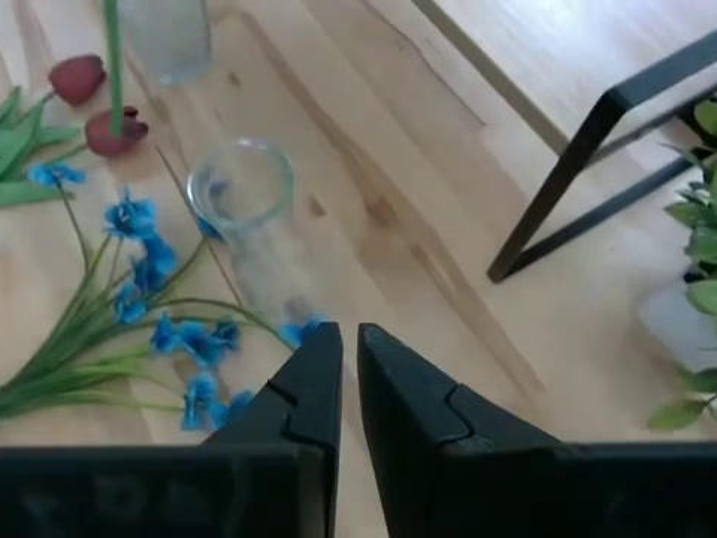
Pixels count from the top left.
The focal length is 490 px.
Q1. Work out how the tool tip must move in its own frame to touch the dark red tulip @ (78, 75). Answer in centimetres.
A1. It's 20.4cm left, 6.2cm up and 32.9cm forward.

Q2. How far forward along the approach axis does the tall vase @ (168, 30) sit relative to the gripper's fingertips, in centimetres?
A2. Still 29.8cm.

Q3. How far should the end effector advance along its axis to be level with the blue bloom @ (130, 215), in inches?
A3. About 8.2in along the axis.

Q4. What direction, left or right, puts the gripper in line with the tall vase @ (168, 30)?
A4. Hmm, left.

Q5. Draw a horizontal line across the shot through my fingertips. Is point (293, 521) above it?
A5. No.

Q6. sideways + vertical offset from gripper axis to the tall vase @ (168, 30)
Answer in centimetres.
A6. You'd move 11.8cm left and 9.2cm up.

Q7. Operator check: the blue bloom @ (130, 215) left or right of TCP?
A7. Pretty sure it's left.

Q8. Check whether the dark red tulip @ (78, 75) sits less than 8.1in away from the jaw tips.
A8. no

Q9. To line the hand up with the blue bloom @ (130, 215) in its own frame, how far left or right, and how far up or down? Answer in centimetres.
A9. Move 12.8cm left and 2.5cm down.

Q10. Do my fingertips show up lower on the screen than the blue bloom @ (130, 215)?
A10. Yes.

